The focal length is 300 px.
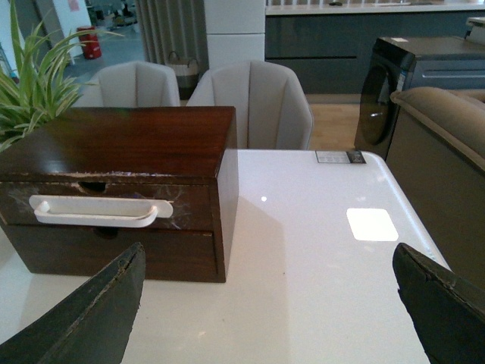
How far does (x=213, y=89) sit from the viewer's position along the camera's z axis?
1190 mm

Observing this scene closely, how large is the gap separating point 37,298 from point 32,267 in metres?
0.059

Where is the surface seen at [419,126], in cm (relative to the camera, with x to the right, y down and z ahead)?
(89.5, -29.7, 151.7)

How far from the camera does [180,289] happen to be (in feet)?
1.635

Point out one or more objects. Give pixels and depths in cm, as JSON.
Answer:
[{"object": "small card", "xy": [341, 157], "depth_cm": 87.9}]

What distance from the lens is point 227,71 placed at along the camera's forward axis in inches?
46.50

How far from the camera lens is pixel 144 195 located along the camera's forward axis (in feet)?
1.325

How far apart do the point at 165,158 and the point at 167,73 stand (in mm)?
840

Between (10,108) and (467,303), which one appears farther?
(10,108)

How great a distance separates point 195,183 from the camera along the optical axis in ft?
1.272

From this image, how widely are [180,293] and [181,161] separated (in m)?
0.223

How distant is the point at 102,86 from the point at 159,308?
0.985m

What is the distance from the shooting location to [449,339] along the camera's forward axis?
7.7 centimetres

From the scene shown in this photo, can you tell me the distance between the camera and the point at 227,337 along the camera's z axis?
0.432 m

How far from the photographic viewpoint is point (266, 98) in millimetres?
1183

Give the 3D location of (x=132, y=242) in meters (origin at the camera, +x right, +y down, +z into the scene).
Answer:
(-0.166, 0.085, 0.453)

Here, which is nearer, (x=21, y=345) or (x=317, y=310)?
(x=21, y=345)

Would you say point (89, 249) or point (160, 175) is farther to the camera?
point (89, 249)
